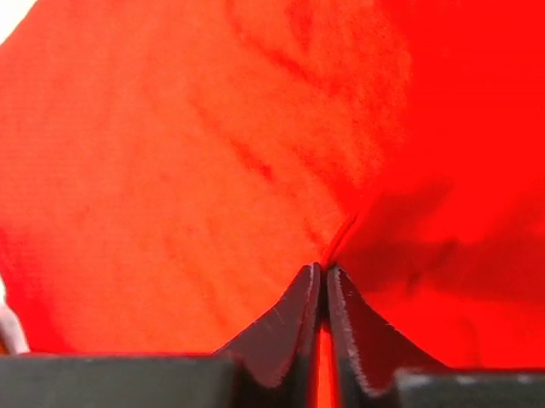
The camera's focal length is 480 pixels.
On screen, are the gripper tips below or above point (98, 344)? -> above
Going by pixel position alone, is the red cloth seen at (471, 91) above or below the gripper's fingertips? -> above
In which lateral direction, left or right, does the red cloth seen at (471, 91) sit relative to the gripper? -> right
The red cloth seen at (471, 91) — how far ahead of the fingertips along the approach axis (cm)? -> 3.7 cm
